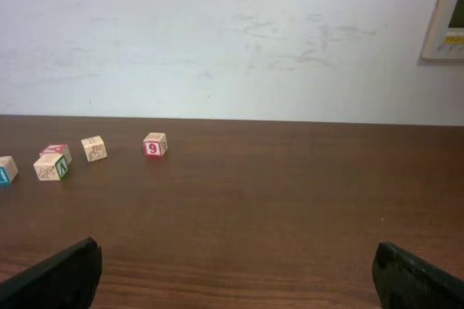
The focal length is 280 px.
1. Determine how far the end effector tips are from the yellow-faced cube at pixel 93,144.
roughly 43.8 cm
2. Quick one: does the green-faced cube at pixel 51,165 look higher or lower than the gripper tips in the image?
higher
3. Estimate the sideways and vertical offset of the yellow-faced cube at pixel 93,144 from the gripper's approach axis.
left: 23.6 cm, down: 11.1 cm
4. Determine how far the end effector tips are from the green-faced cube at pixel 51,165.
roughly 41.3 cm
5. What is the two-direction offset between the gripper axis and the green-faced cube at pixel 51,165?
left: 27.1 cm, down: 11.7 cm
